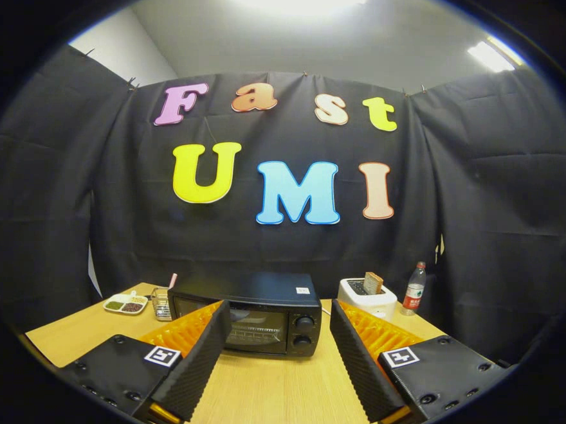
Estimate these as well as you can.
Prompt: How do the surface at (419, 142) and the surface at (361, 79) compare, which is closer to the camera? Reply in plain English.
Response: The surface at (419, 142) is the nearer one.

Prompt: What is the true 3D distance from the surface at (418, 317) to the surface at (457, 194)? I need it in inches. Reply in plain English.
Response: Roughly 23.8 inches in a straight line.

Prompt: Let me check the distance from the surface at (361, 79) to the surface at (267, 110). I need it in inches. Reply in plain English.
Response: My estimate is 30.7 inches.

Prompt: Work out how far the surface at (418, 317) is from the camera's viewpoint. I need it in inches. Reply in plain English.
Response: Looks like 19.5 inches.

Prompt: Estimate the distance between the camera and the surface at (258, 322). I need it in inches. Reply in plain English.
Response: About 14.4 inches from the camera.

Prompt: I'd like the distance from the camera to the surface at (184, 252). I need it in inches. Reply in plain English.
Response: It's 33.3 inches away.

